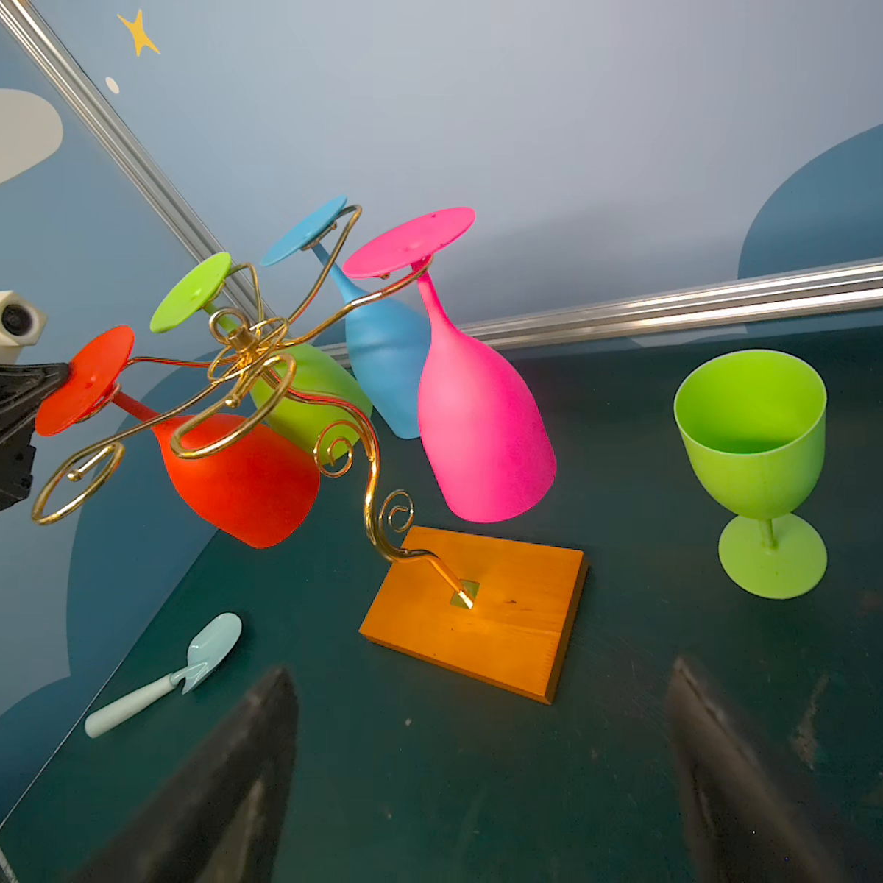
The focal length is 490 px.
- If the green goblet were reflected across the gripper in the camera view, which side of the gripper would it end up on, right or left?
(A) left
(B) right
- A
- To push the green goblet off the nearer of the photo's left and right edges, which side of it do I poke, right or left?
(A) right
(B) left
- B
